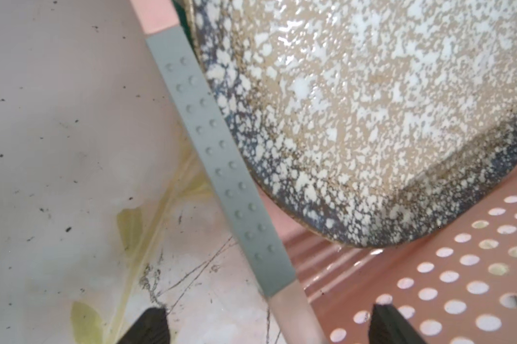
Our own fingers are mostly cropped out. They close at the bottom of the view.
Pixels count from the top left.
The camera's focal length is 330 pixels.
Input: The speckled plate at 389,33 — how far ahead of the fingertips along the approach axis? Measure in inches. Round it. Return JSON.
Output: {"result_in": 4}
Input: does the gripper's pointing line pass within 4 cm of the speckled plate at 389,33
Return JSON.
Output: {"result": false}
